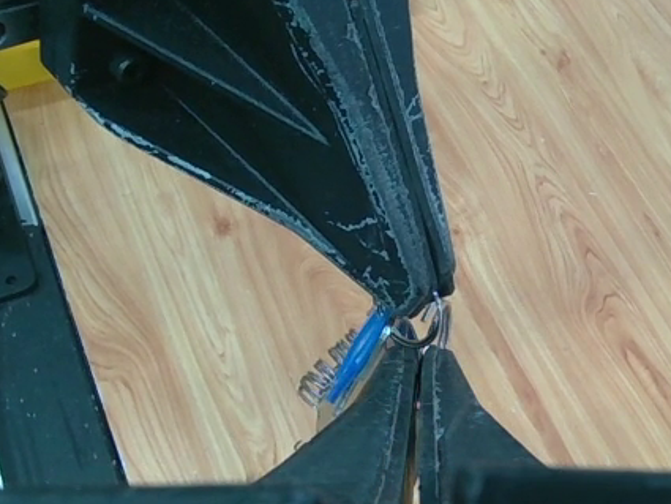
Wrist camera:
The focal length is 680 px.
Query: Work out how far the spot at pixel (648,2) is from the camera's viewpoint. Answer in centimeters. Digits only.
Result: 67.0
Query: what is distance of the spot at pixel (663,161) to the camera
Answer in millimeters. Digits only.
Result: 576
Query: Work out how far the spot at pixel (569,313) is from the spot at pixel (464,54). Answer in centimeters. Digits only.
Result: 26.1
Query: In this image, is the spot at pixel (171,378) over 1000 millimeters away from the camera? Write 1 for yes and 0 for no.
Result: 0
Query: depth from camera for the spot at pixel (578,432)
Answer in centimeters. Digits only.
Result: 45.8
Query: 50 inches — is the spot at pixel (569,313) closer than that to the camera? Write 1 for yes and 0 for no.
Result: 1
